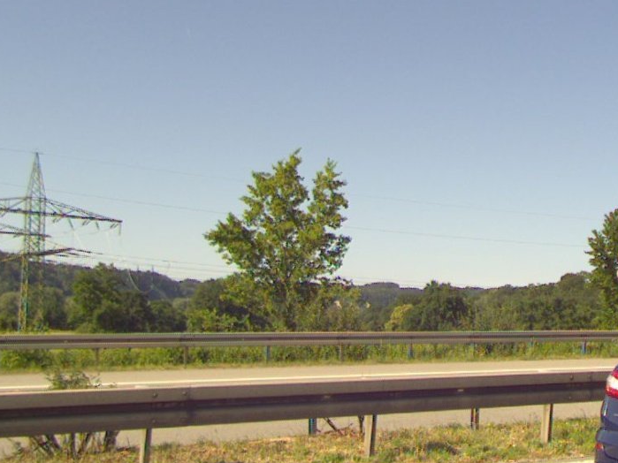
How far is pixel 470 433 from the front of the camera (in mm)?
8329

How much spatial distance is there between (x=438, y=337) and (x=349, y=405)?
64.5ft

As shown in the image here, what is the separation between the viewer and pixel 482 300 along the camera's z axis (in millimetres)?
27589

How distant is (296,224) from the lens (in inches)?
1056

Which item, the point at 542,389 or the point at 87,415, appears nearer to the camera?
the point at 87,415

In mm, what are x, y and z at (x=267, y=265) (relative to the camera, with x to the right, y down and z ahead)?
(-1311, 1090, 28704)

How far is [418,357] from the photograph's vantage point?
21.5 metres

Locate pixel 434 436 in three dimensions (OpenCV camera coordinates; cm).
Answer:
(119, 186, 806)

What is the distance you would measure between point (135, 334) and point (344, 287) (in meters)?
8.37

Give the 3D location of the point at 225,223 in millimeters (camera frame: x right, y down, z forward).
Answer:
(-2586, -194, 28045)

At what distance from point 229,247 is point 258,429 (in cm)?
2064

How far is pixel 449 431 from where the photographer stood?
828 centimetres

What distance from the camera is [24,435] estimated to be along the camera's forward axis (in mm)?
7366

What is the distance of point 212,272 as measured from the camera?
2877 centimetres

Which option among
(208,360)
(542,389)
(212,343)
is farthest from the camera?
(212,343)

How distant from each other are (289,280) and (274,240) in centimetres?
158

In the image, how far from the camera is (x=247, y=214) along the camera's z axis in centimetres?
2874

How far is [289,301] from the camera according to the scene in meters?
25.7

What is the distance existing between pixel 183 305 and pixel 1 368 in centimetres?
1168

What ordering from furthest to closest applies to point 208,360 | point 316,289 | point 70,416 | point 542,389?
point 316,289
point 208,360
point 542,389
point 70,416

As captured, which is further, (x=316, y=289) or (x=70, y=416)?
(x=316, y=289)

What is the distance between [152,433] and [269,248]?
1783 cm

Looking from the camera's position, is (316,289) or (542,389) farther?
(316,289)
